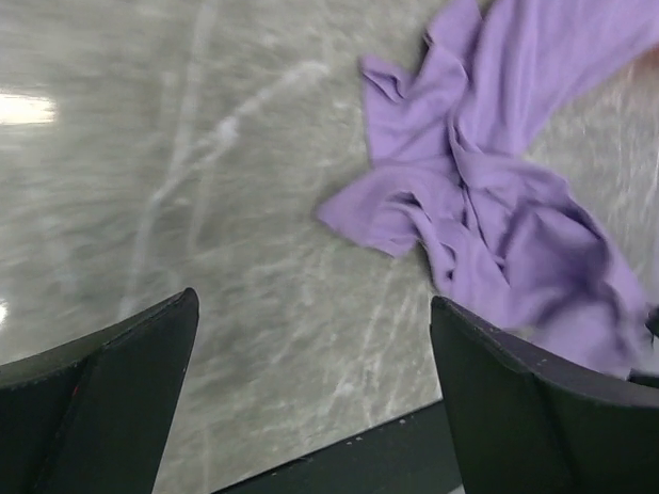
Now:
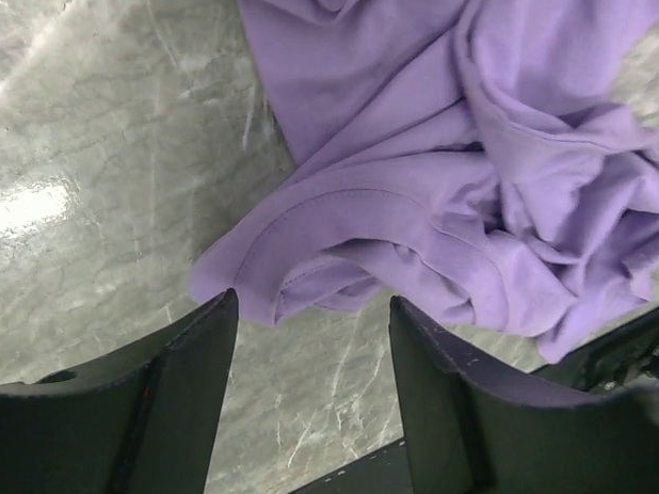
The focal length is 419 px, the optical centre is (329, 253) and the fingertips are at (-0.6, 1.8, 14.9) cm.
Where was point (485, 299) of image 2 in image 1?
[463, 275]
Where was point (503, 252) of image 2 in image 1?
[473, 241]
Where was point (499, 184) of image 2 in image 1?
[465, 206]
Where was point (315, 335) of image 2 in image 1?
[362, 288]
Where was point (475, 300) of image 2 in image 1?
[456, 272]
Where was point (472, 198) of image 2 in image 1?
[453, 210]
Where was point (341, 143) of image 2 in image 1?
[394, 160]
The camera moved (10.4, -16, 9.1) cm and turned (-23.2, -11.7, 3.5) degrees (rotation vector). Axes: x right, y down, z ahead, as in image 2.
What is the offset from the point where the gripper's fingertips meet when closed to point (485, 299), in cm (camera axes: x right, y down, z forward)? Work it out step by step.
Match in image 1: (463, 275)
Lens distortion: small
Corrected for the turn = (463, 275) rotated by (23.2, 11.7, -3.5) degrees = (576, 79)
Shift in y = 79 - 299 = -220 px
Pixels from centre = 79 - 253 = -174 px
Depth = (focal length · move down - pixels from centre · move ahead) / shift = (419 · (-16) - (-174) · 9.1) / (-220) = (-6704 - (-1583.4)) / (-220) = -5120.6 / (-220) = 23.3 cm
Right of the camera = (x - centre x) · depth / focal length = (485 - 329) · 23.3 / 419 = 8.7 cm
Down from the camera = (y - centre y) · depth / focal length = (299 - 253) · 23.3 / 419 = 2.6 cm
Offset = (right, down, depth) - fingertips = (8.7, 2.6, 23.3) - (-0.6, 1.8, 14.9) = (9.3, 0.8, 8.4) cm
If I closed now, would that point be between the fingertips? no
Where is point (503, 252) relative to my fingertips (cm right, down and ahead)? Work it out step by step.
Match in image 1: (473, 241)
Lens distortion: small
Corrected for the turn = (473, 241) rotated by (23.2, 11.7, -3.5) degrees = (595, 32)
Shift in y = 32 - 252 = -220 px
Pixels from centre = 32 - 253 = -221 px
Depth = (focal length · move down - pixels from centre · move ahead) / shift = (419 · (-16) - (-221) · 9.1) / (-220) = (-6704 - (-2011.1)) / (-220) = -4692.9 / (-220) = 21.3 cm
Right of the camera = (x - centre x) · depth / focal length = (503 - 329) · 21.3 / 419 = 8.8 cm
Down from the camera = (y - centre y) · depth / focal length = (252 - 253) · 21.3 / 419 = -0.1 cm
Offset = (right, down, depth) - fingertips = (8.8, -0.1, 21.3) - (-0.6, 1.8, 14.9) = (9.4, -1.9, 6.4) cm
If I closed now, would that point be between the fingertips? no
